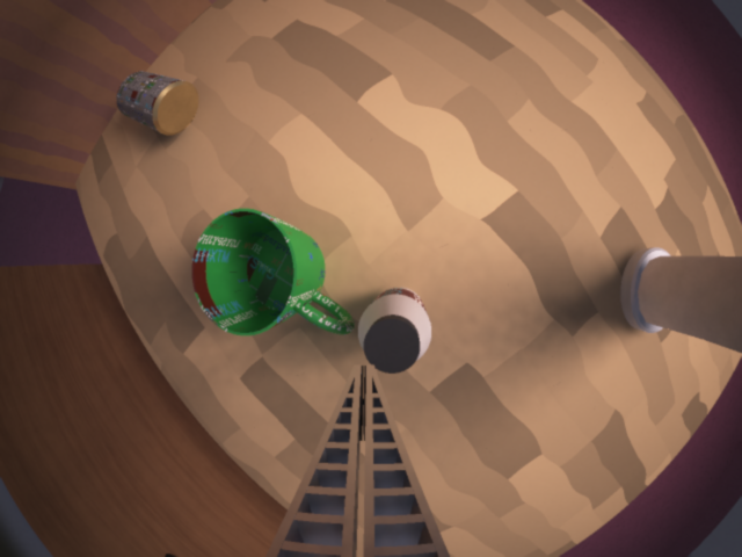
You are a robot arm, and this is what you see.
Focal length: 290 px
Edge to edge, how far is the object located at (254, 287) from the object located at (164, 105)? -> approximately 17 centimetres
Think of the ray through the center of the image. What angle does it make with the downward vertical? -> approximately 8 deg
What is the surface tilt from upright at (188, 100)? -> approximately 0 deg
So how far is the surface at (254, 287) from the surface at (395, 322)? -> approximately 17 centimetres
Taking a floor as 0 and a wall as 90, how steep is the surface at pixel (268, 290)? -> approximately 0 deg
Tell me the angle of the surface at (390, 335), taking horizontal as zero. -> approximately 0 deg
